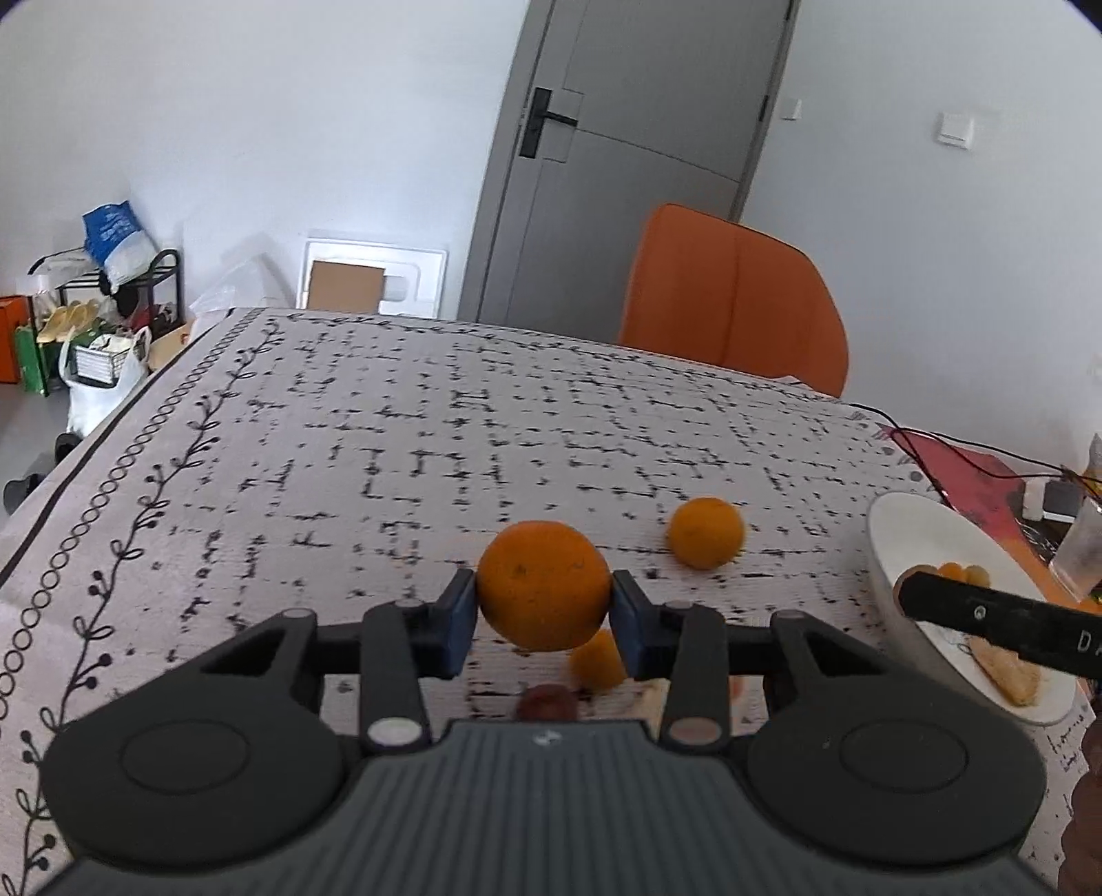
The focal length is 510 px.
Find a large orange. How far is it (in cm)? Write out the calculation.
Location: (545, 583)
Endpoints: (476, 586), (610, 586)
Size in pixels = 610 - 476 = 134 px
True size: about 3.4 cm
Distance = focal length * true size / size in pixels = 510 * 3.4 / 134 = 12.9 cm
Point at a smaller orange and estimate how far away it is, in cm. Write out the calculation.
Location: (706, 533)
Endpoints: (705, 497), (705, 570)
Size in pixels = 570 - 497 = 73 px
True size: about 3.6 cm
Distance = focal length * true size / size in pixels = 510 * 3.6 / 73 = 25.2 cm
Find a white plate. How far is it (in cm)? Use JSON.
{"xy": [912, 530], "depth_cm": 28.8}
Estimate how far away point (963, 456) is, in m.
0.57
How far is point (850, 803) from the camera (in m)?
0.04
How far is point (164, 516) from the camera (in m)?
0.18
